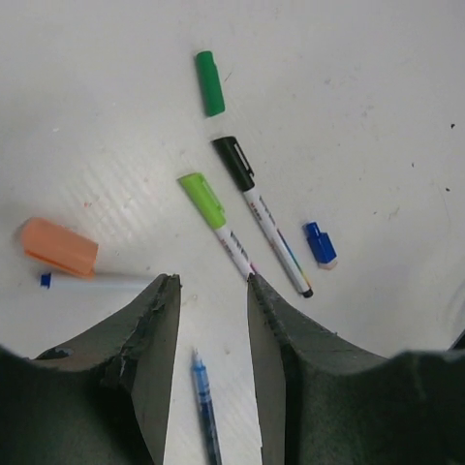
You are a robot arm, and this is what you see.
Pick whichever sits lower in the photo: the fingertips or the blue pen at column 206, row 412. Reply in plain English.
The blue pen at column 206, row 412 is lower in the photo.
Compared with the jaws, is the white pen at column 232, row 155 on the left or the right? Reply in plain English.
To center on the white pen at column 232, row 155, the arm must translate right.
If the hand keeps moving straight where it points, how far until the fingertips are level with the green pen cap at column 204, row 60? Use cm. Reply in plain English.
Depth-wise, along the approach, the green pen cap at column 204, row 60 lies in front of the fingers by 16.6 cm.
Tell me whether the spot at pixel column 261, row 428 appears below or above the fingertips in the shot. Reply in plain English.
The spot at pixel column 261, row 428 appears below the fingertips in the shot.
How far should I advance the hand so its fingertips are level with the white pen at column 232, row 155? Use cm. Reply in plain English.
Ignoring sideways offset, the white pen at column 232, row 155 is ahead of the fingertips along the gripper's axis by 12.6 cm.
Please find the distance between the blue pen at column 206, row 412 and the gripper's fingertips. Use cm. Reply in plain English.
Distance from the claw tips to the blue pen at column 206, row 412 is estimated at 15.6 cm.
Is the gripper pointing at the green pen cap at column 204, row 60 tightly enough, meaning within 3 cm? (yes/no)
yes
